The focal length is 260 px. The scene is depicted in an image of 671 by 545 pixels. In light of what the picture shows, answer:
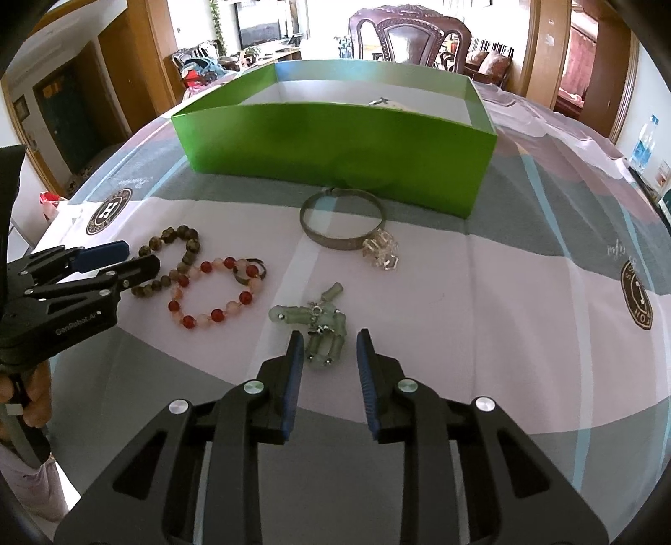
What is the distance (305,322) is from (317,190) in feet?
0.375

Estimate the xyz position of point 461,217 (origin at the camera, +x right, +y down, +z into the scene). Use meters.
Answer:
(0.098, -0.041, 0.175)

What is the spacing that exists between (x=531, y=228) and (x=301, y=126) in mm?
200

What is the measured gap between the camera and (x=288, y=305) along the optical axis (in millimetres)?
145

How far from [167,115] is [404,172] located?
57.5cm

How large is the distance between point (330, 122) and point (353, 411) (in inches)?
6.66

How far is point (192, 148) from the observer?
0.680 ft

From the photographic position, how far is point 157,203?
21.7 centimetres

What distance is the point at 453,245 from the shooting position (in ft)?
0.529

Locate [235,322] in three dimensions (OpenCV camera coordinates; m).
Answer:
(-0.056, 0.029, 0.140)

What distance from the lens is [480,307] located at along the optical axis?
13.4 cm

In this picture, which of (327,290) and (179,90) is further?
(179,90)

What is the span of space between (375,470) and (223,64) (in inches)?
143.49

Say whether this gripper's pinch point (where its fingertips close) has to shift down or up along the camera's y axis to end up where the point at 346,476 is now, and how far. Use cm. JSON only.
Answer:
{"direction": "down", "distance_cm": 5.8}

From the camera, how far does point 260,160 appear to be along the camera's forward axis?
0.648 feet

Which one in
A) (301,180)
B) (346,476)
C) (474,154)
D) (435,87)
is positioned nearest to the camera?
(346,476)

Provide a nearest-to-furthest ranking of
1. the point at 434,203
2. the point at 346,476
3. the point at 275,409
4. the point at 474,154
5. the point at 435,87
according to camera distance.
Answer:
1. the point at 275,409
2. the point at 346,476
3. the point at 474,154
4. the point at 434,203
5. the point at 435,87

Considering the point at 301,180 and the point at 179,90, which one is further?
the point at 179,90

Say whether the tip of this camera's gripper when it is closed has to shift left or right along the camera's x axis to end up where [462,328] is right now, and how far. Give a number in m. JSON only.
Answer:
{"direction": "right", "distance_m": 0.072}

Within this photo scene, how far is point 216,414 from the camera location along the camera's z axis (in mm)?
66

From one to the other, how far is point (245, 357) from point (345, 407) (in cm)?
5.9

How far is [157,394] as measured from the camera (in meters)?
0.114

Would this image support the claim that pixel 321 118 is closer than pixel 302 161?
Yes

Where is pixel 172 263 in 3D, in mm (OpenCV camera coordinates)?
(-120, -7, 169)

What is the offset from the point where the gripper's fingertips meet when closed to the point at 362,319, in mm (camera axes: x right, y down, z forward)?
(15, -11, 8)

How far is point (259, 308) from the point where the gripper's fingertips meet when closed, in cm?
4.8

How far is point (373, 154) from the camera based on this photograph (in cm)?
15.9
